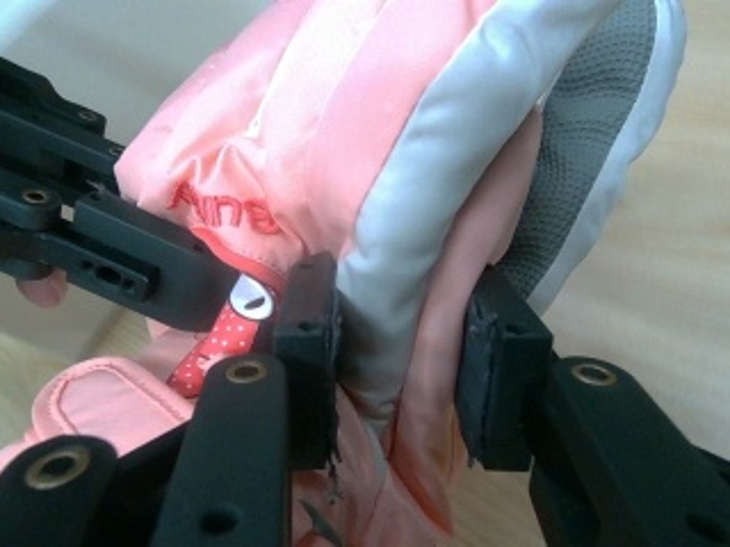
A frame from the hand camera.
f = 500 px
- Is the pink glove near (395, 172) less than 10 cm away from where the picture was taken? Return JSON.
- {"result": true}
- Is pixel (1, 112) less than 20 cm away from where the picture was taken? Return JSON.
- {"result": true}
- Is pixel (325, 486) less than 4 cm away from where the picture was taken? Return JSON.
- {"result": false}
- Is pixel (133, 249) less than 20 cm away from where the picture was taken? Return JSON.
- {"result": true}
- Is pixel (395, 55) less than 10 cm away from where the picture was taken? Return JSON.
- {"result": true}
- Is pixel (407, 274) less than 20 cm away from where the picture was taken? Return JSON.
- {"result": true}
